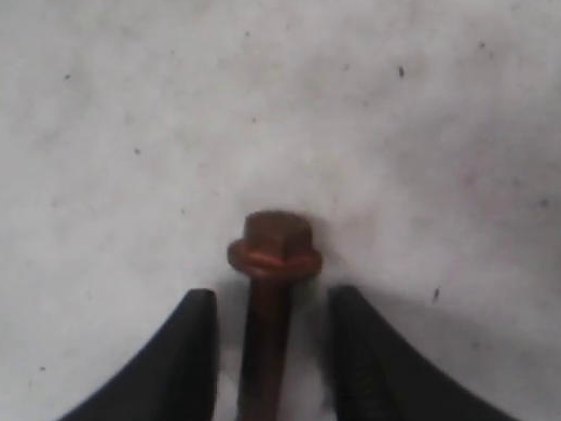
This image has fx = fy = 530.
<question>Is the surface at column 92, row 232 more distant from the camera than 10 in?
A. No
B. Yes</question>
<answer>A</answer>
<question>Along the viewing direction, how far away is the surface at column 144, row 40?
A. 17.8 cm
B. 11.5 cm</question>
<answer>B</answer>
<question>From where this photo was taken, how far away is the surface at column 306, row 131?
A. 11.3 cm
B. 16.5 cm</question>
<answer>A</answer>
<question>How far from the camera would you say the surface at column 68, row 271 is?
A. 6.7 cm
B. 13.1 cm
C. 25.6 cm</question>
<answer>B</answer>
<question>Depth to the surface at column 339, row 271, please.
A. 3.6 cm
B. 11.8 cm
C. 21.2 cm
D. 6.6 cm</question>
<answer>B</answer>
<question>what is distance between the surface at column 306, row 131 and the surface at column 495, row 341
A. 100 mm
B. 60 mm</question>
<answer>B</answer>
